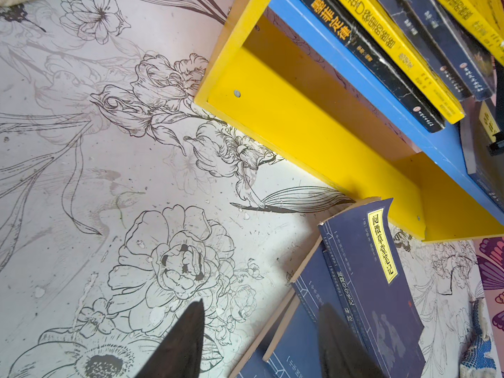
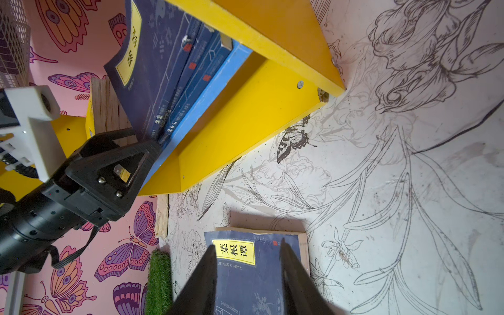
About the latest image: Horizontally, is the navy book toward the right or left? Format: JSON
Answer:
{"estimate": "left"}
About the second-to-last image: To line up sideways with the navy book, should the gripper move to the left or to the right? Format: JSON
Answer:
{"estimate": "right"}
